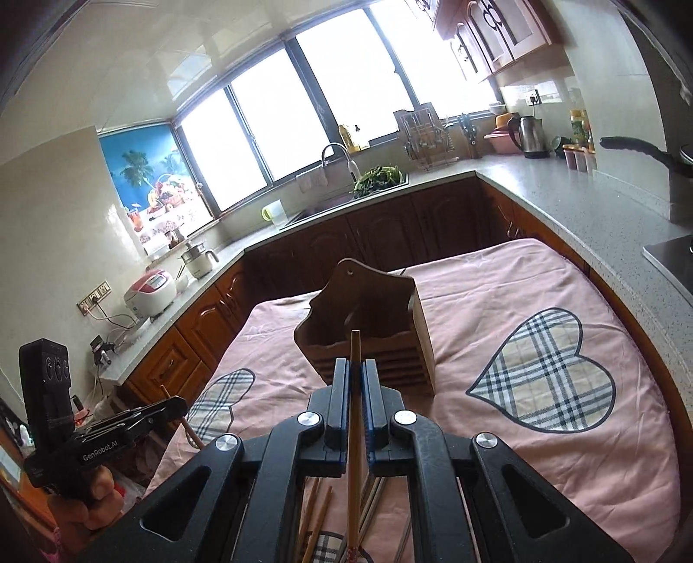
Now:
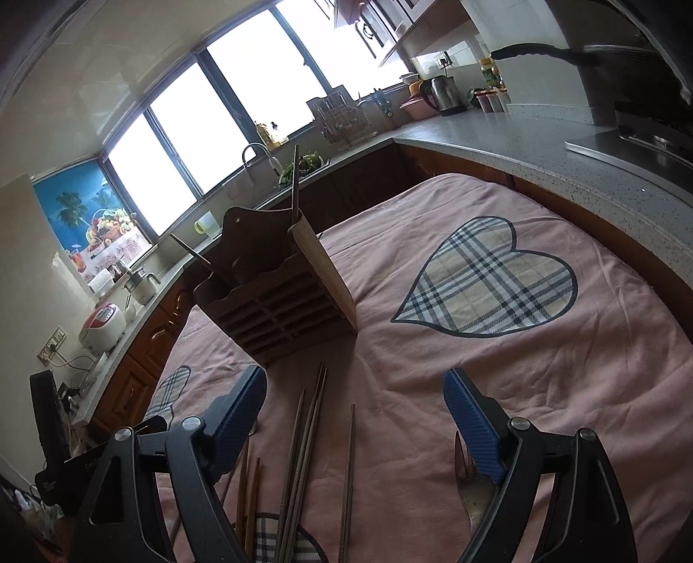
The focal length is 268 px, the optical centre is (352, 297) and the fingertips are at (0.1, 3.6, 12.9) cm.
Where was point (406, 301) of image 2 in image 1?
[481, 377]
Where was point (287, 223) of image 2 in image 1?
[403, 295]
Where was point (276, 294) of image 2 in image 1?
[379, 356]
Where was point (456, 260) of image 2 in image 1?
[530, 349]
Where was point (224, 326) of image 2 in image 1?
[316, 365]
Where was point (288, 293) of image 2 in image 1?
[391, 358]
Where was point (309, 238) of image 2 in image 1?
[419, 313]
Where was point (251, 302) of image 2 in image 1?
[352, 357]
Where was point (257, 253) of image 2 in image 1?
[365, 310]
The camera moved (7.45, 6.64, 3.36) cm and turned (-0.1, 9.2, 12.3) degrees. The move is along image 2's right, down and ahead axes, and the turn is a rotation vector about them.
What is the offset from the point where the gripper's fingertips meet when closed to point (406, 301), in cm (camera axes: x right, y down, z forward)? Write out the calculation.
Same point in image 1: (481, 377)
Lens distortion: too large to triangulate
Depth ≈ 29.8 cm
Right of the camera ≈ 6.2 cm
Down from the camera ≈ 0.5 cm
Offset = (right, down, depth) − fingertips = (6.2, 0.5, 29.8) − (0.1, 3.6, 12.9) = (6.1, -3.1, 16.9) cm
Is that point where the fingertips would close? no
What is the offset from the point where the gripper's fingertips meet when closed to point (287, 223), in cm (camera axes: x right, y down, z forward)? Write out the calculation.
Same point in image 1: (403, 295)
Lens distortion: small
Without the rotation = (403, 295) rotated by (0.1, -9.2, -12.3) degrees = (358, 288)
Shift in x = 358 − 287 = 71 px
Pixels from centre = 358 − 352 = 6 px
Depth = (focal length × move right − pixels from centre × move ahead) ÷ shift = (268 × 7.45 − 6 × 3.36) ÷ 71 = (1996.6 − 20.16) ÷ 71 = 1976.44 ÷ 71 = 27.8 cm
Right of the camera ≈ -7.1 cm
Down from the camera ≈ -8.0 cm
Offset = (right, down, depth) − fingertips = (-7.1, -8.0, 27.8) − (0.1, 3.6, 12.9) = (-7.2, -11.6, 14.9) cm
Is that point where the fingertips would close? no
